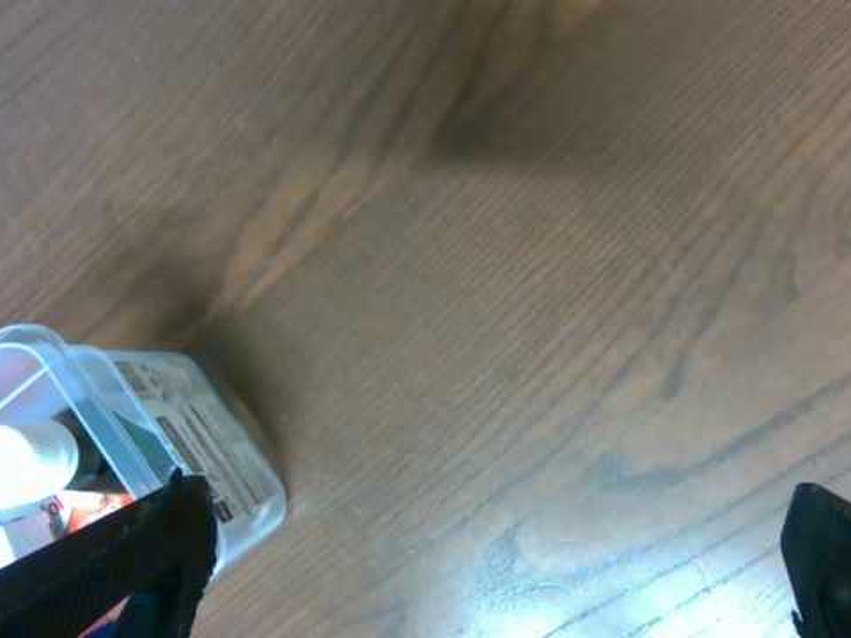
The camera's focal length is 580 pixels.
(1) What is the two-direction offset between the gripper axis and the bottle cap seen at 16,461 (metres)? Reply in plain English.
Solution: Go 0.168 m to the left and 0.057 m down.
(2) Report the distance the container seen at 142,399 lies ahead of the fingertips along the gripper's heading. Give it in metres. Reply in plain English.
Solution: The container seen at 142,399: 0.135 m.
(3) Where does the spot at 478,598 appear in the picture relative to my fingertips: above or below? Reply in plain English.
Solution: In the picture, the spot at 478,598 is below the fingertips.
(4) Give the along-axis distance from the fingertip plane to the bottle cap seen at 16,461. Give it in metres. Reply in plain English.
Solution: About 0.086 m.
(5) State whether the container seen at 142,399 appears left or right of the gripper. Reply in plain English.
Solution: The container seen at 142,399? left.
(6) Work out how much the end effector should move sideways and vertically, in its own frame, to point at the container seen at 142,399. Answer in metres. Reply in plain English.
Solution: The in-plane displacement from the gripper axis to the container seen at 142,399 amounts to 0.153 m to the left and 0.063 m down.
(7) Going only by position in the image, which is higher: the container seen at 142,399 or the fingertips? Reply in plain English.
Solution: The container seen at 142,399 is higher in the image.
